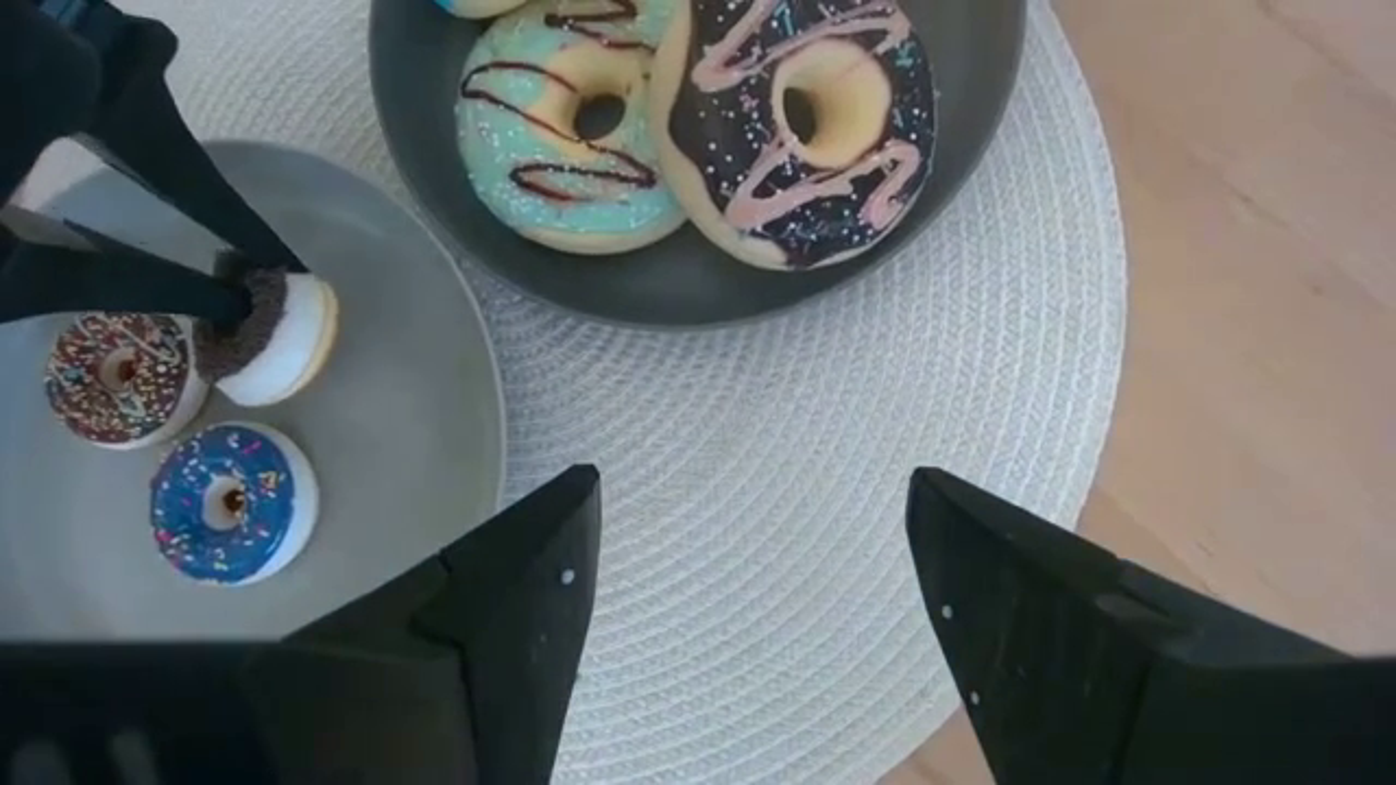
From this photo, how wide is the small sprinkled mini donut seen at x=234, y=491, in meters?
0.046

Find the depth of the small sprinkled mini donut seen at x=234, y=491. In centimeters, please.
21.3

